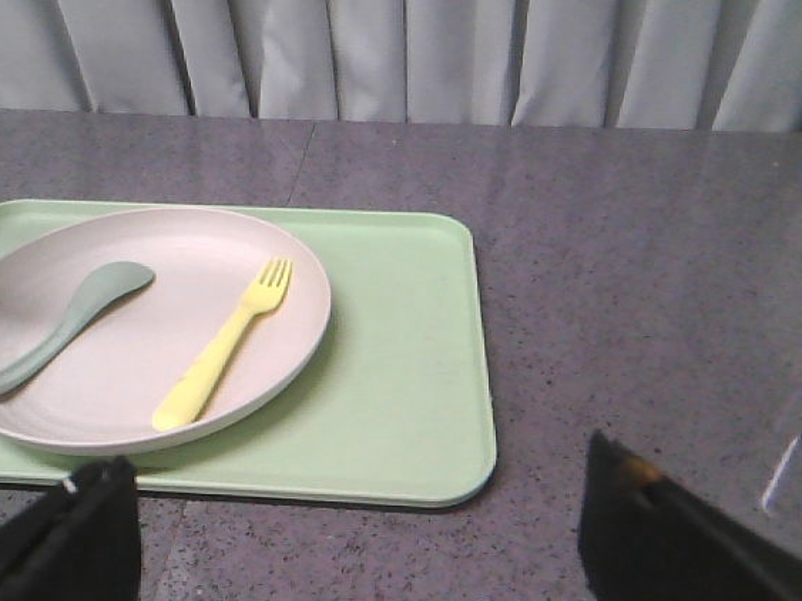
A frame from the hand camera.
Q: distance from camera to the green spoon at (57, 329)? Reply in plain English.
A: Relative to the camera, the green spoon at (57, 329) sits at a depth of 0.437m.
Q: How far are the fingers' ends from the fork at (221, 352)? Reply in plain English.
A: The fork at (221, 352) lies roughly 0.308m from the fingertips.
Q: In the left-right direction, how far is the green spoon at (57, 329) from the fingers? Reply in plain English.
A: To be in line with the green spoon at (57, 329), the fingertips should slide 0.181m to the left.
